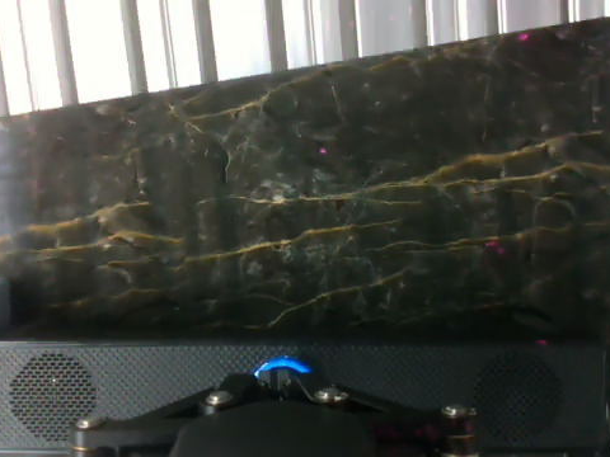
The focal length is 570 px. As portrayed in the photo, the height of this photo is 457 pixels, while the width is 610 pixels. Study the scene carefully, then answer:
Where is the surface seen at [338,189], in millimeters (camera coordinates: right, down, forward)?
(19, -22, 323)

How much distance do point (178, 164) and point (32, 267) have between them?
0.10 meters

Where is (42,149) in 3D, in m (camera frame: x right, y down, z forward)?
(-0.147, -0.044, 0.316)

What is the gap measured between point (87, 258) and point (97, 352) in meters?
0.07

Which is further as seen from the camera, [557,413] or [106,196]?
[106,196]

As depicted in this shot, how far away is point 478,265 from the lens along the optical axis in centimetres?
33.0

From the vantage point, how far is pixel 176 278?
0.33 m

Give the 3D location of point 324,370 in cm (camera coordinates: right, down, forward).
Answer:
(0.9, 6.9, 27.9)

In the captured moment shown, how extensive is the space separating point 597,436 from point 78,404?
9.88 inches

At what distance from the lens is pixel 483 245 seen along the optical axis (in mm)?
329

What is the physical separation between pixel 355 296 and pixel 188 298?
0.10 meters

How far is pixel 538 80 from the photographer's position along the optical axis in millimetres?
317

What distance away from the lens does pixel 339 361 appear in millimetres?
278

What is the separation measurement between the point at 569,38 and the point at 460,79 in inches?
2.41

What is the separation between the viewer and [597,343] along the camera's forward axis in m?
0.28

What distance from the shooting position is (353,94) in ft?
1.04

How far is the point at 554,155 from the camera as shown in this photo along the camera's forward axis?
12.69 inches

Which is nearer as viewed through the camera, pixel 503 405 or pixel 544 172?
pixel 503 405

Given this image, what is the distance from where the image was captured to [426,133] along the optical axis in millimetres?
319

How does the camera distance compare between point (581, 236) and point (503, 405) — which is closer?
point (503, 405)

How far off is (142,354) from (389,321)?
14.0 centimetres
